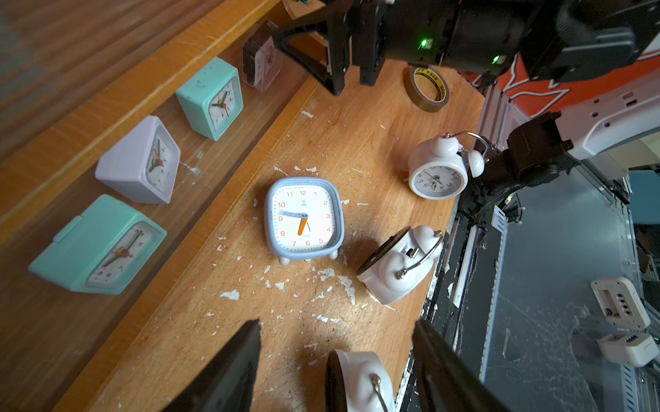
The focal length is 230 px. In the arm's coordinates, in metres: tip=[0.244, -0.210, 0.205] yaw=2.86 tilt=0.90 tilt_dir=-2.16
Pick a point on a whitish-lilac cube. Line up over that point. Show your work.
Whitish-lilac cube: at (141, 161)
Where the gripper would land: (273, 308)
Error right in the picture ≈ -0.124 m
Error up in the picture ≈ 0.107 m
Picture right, in the arm's axes = (cos(yaw), sin(yaw)) = (cos(2.86), sin(2.86)) = (-0.961, 0.278)
Picture up, in the arm's axes = (-sin(yaw), cos(yaw)) = (-0.278, -0.961)
Move = error right · picture right + error up · picture up = -0.124 · (-0.961, 0.278) + 0.107 · (-0.278, -0.961) = (0.089, -0.137) m
New position = tip + move = (0.244, -0.210) + (0.089, -0.137) = (0.333, -0.347) m
Length of the move = √(0.089² + (-0.137)²) = 0.163 m
Lined up to begin with (within 0.02 m)? 0.163 ≥ 0.02, so no
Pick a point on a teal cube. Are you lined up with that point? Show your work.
Teal cube: at (103, 245)
Where the gripper would land: (273, 308)
Error right in the picture ≈ -0.131 m
Error up in the picture ≈ 0.044 m
Picture right, in the arm's axes = (cos(yaw), sin(yaw)) = (cos(2.86), sin(2.86)) = (-0.961, 0.278)
Picture up, in the arm's axes = (-sin(yaw), cos(yaw)) = (-0.278, -0.961)
Move = error right · picture right + error up · picture up = -0.131 · (-0.961, 0.278) + 0.044 · (-0.278, -0.961) = (0.114, -0.079) m
New position = tip + move = (0.244, -0.210) + (0.114, -0.079) = (0.358, -0.289) m
Length of the move = √(0.114² + (-0.079)²) = 0.139 m
Lined up (within 0.02 m)? 0.139 ≥ 0.02, so no
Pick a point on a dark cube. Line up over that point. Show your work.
Dark cube: at (263, 67)
Where the gripper would land: (273, 308)
Error right in the picture ≈ -0.044 m
Error up in the picture ≈ 0.268 m
Picture right, in the arm's axes = (cos(yaw), sin(yaw)) = (cos(2.86), sin(2.86)) = (-0.961, 0.278)
Picture up, in the arm's axes = (-sin(yaw), cos(yaw)) = (-0.278, -0.961)
Move = error right · picture right + error up · picture up = -0.044 · (-0.961, 0.278) + 0.268 · (-0.278, -0.961) = (-0.032, -0.270) m
New position = tip + move = (0.244, -0.210) + (-0.032, -0.270) = (0.212, -0.480) m
Length of the move = √((-0.032)² + (-0.270)²) = 0.272 m
Lined up to begin with (within 0.02 m)? 0.272 ≥ 0.02, so no
